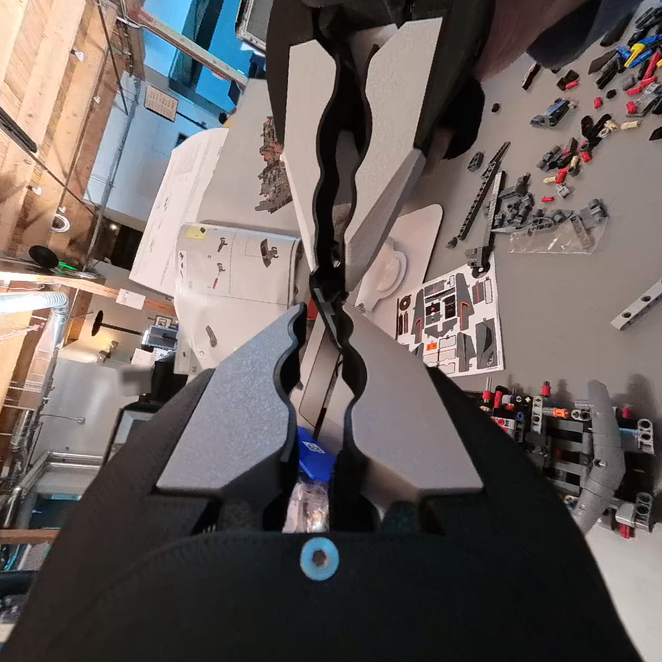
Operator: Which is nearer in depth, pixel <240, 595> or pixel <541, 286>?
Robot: For pixel <240, 595> versus pixel <541, 286>, closer to the camera is pixel <240, 595>.
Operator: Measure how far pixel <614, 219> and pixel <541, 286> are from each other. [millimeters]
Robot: Pixel <614, 219> and pixel <541, 286> sit about 76 mm from each other.
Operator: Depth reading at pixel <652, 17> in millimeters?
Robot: Seen from the camera, pixel <652, 17> lies at a depth of 315 mm.
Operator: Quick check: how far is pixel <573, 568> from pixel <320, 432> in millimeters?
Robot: Going straight from pixel <573, 568> to pixel <320, 432> covers 569 mm.
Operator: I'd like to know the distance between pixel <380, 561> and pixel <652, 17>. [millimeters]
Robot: Pixel <652, 17> lies at a distance from pixel <380, 561> of about 515 mm.
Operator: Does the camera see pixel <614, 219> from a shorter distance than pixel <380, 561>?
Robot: Nope
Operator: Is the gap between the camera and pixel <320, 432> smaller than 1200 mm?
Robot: Yep
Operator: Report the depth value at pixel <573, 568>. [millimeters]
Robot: The camera is separated from pixel <573, 568> by 52 mm.
